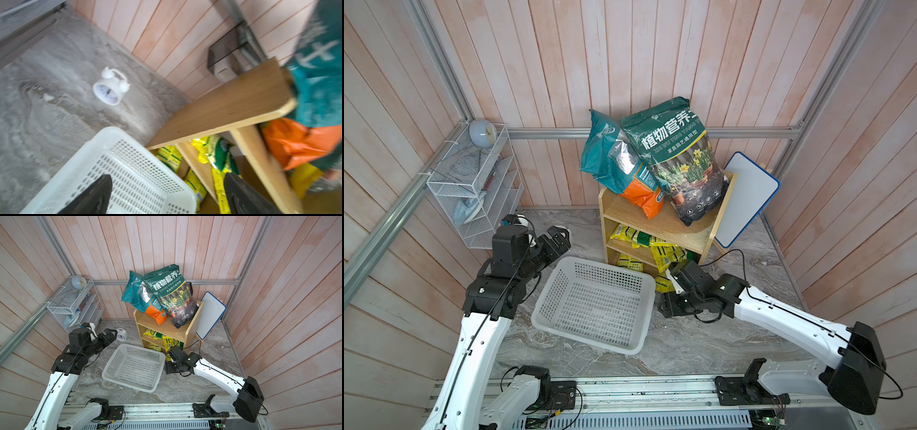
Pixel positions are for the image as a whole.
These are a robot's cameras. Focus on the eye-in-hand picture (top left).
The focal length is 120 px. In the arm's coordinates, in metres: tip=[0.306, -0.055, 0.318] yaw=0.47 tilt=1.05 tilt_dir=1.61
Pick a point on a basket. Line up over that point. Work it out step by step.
Basket: pixel (129, 166)
Going straight down, the gripper lands at: (100, 171)
Error right in the image ≈ 0.079 m
Error up in the image ≈ 0.012 m
Image right, in the arm's axes = (cos(yaw), sin(yaw)) = (cos(0.47), sin(0.47)) = (0.892, 0.453)
Image up, in the arm's axes = (-sin(yaw), cos(yaw)) = (-0.453, 0.892)
Move = error right · image right + error up · image up = 0.079 · (0.892, 0.453) + 0.012 · (-0.453, 0.892) = (0.065, 0.046) m
New position = tip + move = (0.306, -0.055) + (0.065, 0.046) = (0.371, -0.009) m
Distance to move = √(0.065² + 0.046²) = 0.080 m
Lined up before the move (within 0.02 m)? 0.080 ≥ 0.02, so no
